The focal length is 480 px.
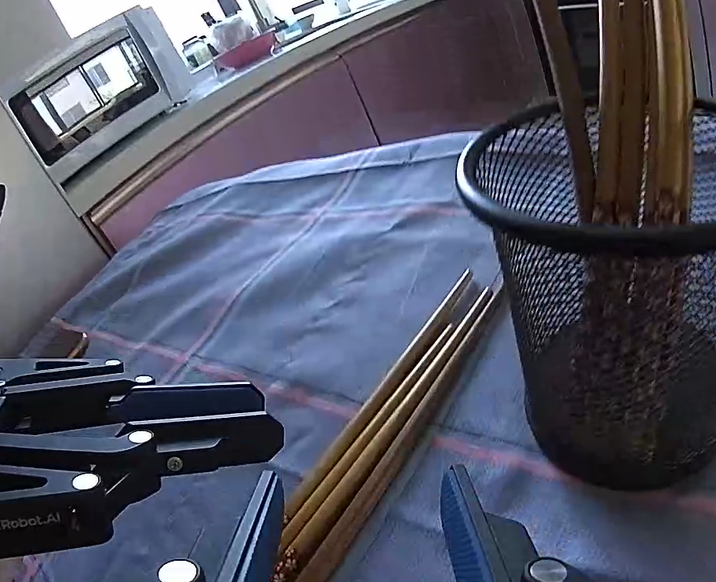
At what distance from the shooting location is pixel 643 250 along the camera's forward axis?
0.077 metres

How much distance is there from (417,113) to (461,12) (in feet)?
2.195

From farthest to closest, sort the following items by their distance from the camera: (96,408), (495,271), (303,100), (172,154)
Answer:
(303,100), (172,154), (495,271), (96,408)

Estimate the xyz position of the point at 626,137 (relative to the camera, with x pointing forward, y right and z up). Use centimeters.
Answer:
(12.6, 8.1, 5.0)

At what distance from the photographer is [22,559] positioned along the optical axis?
20.1cm

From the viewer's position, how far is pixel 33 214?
511mm

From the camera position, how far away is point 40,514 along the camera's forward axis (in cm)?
9.2

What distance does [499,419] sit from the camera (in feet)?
0.563

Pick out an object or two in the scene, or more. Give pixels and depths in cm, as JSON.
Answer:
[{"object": "cup", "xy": [632, 309], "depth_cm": 9.1}, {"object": "loose chopsticks", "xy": [396, 419], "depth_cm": 18.4}]

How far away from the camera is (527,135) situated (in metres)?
0.140

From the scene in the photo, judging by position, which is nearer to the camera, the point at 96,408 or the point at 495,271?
the point at 96,408

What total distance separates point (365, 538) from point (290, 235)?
25.1 cm

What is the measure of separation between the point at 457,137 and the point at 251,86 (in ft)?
2.208

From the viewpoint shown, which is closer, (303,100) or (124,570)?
(124,570)

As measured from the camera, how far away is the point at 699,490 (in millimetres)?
115

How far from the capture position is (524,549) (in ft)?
0.267

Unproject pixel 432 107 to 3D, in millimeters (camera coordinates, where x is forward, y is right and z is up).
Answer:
(1476, 238, 602)

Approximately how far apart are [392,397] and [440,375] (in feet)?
0.071
